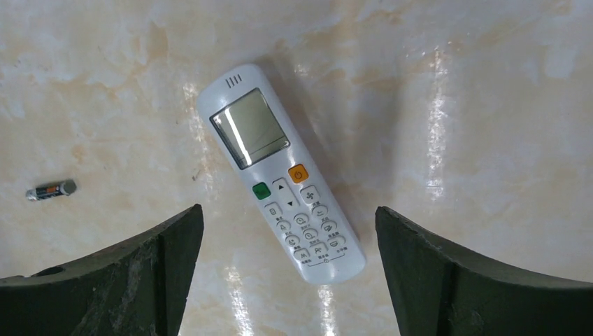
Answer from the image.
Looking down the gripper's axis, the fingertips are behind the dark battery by 6 cm.
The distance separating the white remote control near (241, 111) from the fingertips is 6 cm.
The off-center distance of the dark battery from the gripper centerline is 18 cm to the left.
